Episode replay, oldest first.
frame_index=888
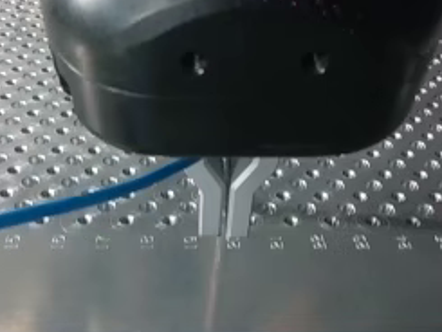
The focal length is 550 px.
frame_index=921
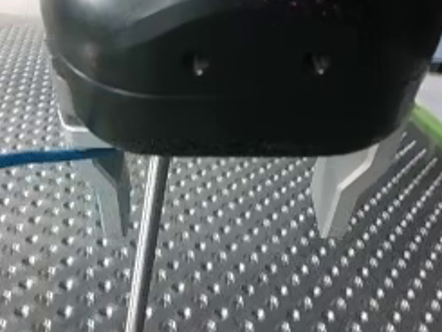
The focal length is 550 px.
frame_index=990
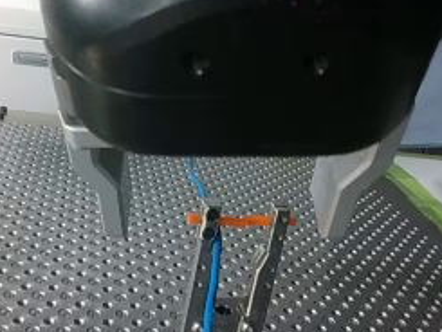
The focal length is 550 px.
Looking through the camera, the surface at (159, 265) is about 45.4 centimetres away.
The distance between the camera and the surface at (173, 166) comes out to 67.4 centimetres.
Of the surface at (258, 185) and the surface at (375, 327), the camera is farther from the surface at (258, 185).
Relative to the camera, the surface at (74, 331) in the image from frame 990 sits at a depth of 35.8 centimetres.
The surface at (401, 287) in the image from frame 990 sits 49.4 centimetres from the camera.
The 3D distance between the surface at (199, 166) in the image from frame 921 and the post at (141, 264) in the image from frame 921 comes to 22.0 centimetres.
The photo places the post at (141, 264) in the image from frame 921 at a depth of 21.6 centimetres.
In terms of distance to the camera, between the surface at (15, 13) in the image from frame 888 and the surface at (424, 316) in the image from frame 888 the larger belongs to the surface at (15, 13) in the image from frame 888.
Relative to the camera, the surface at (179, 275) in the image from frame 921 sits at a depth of 30.4 centimetres.
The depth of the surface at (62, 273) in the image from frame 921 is 28.4 centimetres.
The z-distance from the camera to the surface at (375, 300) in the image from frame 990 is 46.5 centimetres.
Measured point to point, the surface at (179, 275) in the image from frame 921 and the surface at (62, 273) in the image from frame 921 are 6.4 centimetres apart.
